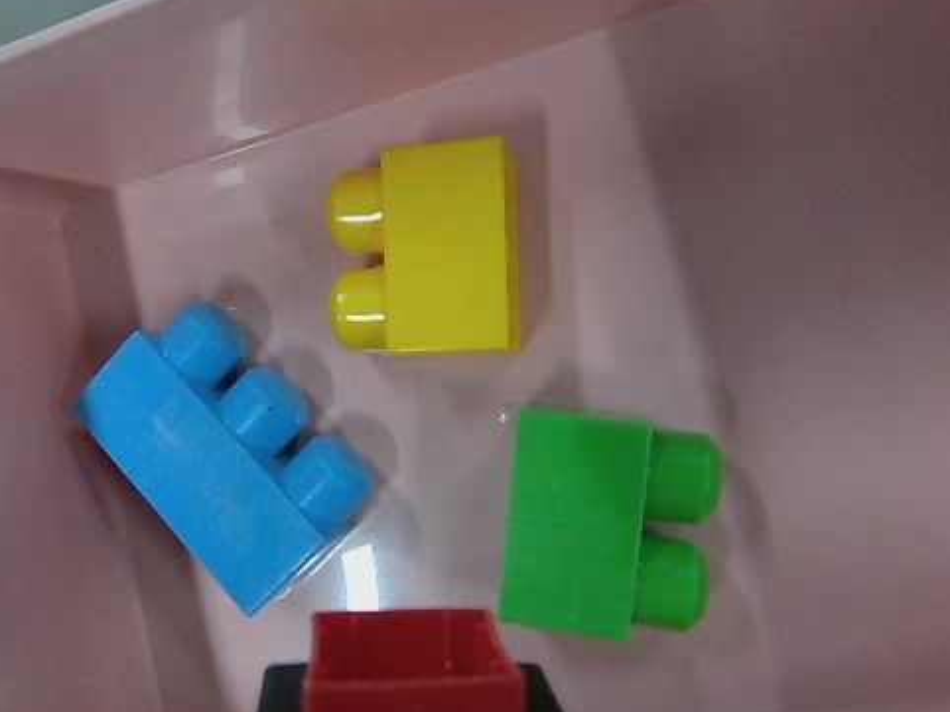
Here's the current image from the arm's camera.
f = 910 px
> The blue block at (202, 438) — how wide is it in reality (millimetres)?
61 millimetres
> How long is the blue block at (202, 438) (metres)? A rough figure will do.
0.09 metres
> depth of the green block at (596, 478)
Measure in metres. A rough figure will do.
0.26 metres
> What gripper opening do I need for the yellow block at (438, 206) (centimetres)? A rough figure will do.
6 centimetres
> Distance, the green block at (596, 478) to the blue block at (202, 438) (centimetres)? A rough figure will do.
12 centimetres
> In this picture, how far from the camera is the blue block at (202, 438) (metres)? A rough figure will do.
0.29 metres
